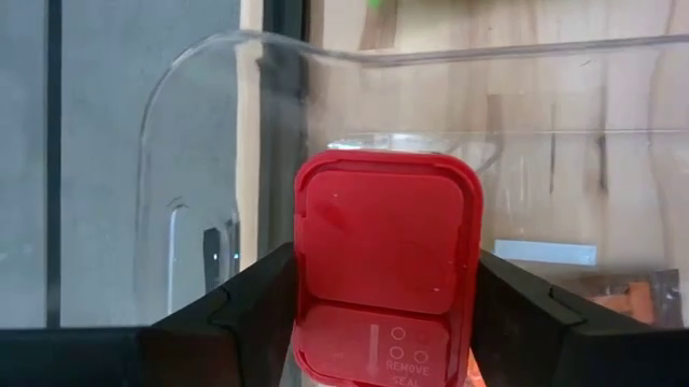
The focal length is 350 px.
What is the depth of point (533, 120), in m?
0.168
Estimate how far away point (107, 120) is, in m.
1.380
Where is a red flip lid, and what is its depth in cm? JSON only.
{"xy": [389, 232], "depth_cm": 8.7}
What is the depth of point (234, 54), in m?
0.208
